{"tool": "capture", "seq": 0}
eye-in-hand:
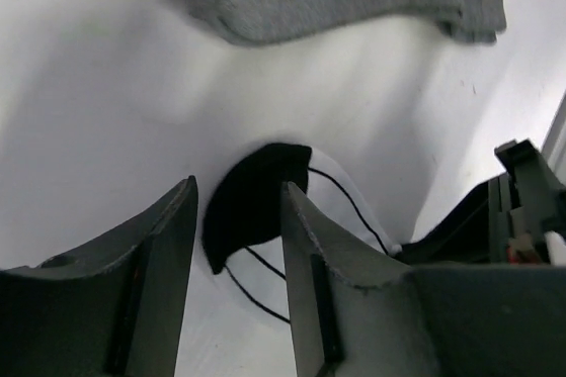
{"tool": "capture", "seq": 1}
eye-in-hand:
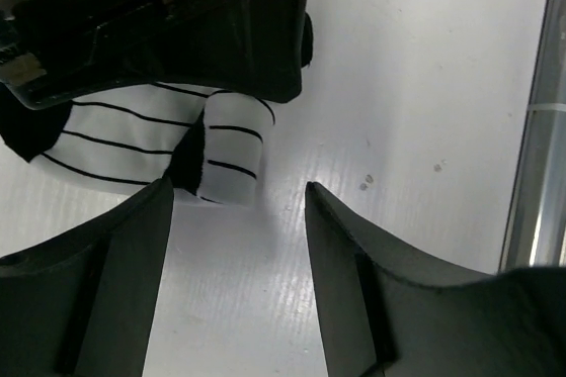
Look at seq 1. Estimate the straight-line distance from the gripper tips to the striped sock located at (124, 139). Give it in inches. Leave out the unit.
2.8
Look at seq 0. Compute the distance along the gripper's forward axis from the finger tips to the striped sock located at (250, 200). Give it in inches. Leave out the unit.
0.7
